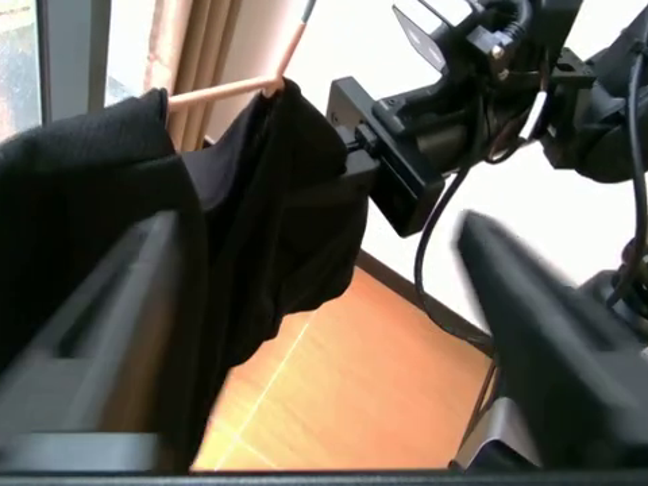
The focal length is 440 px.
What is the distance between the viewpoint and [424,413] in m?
1.407

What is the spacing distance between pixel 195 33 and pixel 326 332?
0.981 m

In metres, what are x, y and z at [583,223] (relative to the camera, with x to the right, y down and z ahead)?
(0.719, -0.054, 1.271)

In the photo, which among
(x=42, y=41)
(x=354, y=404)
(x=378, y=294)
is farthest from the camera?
(x=378, y=294)

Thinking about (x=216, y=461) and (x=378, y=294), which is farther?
(x=378, y=294)

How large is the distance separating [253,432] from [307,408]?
0.179m

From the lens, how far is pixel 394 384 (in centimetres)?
143.4

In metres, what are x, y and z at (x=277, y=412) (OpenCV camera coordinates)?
(-0.132, 0.477, 1.223)

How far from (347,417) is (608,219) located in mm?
908

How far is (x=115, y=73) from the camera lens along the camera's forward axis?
4.557ft

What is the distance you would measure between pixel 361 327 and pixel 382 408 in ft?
0.907

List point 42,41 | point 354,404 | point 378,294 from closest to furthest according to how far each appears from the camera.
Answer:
point 42,41, point 354,404, point 378,294

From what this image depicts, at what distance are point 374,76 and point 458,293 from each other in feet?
2.604

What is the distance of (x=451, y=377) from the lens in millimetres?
1537

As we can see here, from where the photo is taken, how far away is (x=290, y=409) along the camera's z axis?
1.245m

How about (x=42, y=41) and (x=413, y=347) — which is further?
(x=413, y=347)

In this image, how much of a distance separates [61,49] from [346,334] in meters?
1.173

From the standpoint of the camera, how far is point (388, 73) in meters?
1.246

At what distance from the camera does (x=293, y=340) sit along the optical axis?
4.556 feet

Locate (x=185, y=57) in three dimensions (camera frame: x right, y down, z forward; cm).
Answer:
(-38.8, -52.1, 119.6)

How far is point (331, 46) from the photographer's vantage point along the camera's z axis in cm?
126.2

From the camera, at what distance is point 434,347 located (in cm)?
158.9

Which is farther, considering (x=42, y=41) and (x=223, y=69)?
(x=223, y=69)
